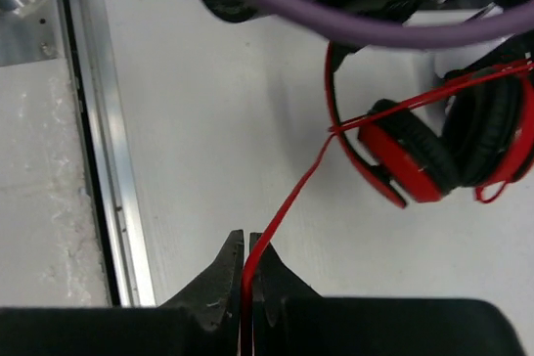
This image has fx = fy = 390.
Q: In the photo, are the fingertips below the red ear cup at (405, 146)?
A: Yes.
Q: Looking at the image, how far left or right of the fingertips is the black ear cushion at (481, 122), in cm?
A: It's 17.2 centimetres to the right.
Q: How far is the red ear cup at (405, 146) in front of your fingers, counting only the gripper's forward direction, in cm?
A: Something like 11.7 centimetres.
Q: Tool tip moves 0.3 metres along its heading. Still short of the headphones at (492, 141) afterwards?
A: no
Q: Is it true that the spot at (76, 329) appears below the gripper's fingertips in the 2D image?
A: Yes.
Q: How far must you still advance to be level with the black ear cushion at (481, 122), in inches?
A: That'd be 5.0 inches.
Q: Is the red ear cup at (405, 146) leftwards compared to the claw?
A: no
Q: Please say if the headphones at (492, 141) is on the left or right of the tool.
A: Right, I think.
